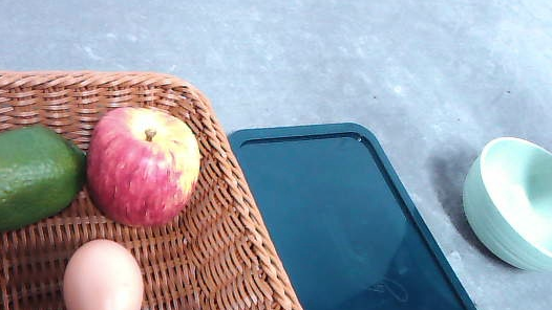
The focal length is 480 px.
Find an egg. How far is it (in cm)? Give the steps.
Location: (103, 289)
Endpoints: (63, 289), (143, 289)
Size in pixels = 143 - 63 = 80 px
Physical size ≈ 4.3 cm
Distance = focal length * physical size / size in pixels = 480 * 4.3 / 80 = 25.8 cm
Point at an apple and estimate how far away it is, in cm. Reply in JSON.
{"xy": [143, 165], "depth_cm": 27.9}
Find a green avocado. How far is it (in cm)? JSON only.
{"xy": [13, 177], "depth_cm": 26.7}
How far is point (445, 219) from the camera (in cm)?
45.6
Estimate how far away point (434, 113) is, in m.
0.547
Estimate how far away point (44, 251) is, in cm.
30.4
